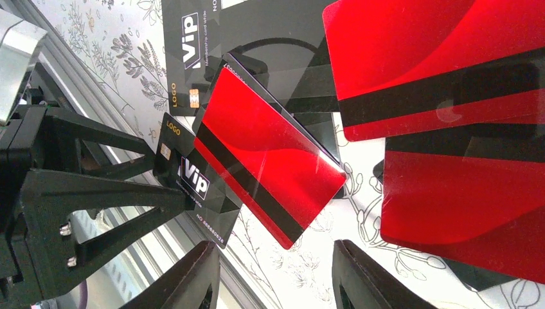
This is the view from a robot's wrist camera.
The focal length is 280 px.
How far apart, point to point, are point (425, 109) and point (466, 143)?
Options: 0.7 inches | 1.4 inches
0.7 inches
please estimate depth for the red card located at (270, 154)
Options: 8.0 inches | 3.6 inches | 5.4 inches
5.4 inches
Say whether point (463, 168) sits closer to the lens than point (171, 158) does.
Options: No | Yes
Yes
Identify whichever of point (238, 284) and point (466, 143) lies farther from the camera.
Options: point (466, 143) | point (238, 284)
point (238, 284)
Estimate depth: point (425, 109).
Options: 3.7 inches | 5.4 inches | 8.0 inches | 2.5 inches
3.7 inches
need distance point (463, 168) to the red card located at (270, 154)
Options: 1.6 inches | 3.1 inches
3.1 inches
